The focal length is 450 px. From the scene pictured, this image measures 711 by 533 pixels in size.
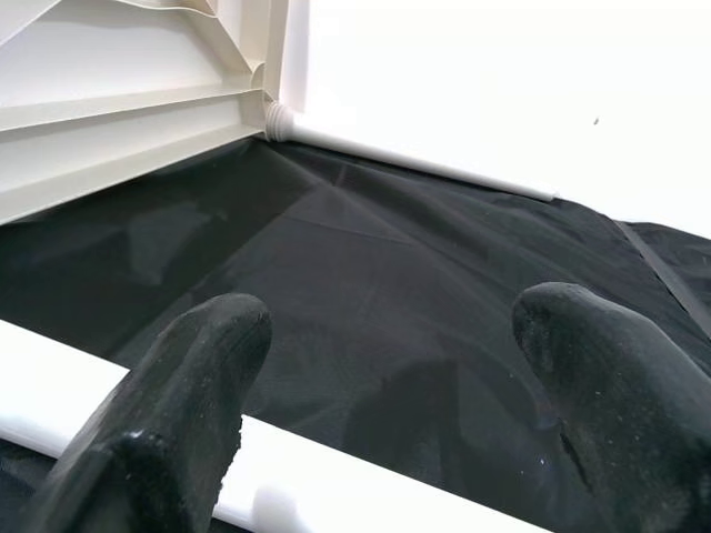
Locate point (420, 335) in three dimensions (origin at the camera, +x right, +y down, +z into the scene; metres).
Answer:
(0.036, 0.042, 0.247)

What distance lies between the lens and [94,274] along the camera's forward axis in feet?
0.819

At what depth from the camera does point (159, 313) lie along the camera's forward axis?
227mm

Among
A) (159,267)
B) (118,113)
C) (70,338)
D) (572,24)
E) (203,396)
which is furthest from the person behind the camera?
(572,24)

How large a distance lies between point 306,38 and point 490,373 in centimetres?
48.8

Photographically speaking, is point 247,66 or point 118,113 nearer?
point 118,113

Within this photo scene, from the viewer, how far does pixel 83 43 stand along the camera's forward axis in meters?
0.316

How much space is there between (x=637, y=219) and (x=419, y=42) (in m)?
0.329

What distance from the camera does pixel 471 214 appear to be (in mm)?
450

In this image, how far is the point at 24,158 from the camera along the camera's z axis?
29.5 cm

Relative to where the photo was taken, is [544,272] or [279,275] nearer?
[279,275]

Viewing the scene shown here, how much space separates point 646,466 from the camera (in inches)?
2.44

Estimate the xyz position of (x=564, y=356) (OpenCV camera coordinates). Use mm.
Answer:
(39, 18, 83)

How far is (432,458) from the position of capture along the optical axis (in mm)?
172

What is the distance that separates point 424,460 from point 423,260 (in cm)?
18.8

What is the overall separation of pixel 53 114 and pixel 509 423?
0.331 m

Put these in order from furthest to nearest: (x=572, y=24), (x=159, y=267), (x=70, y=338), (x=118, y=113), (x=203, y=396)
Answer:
(x=572, y=24)
(x=118, y=113)
(x=159, y=267)
(x=70, y=338)
(x=203, y=396)

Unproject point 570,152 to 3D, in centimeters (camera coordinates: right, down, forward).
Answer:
(25.2, -12.5, 52.3)

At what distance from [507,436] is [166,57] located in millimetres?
400

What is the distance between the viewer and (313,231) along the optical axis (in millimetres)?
360

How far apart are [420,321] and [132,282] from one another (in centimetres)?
16.3

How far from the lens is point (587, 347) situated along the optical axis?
7.6 cm

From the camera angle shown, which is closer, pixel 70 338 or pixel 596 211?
pixel 70 338
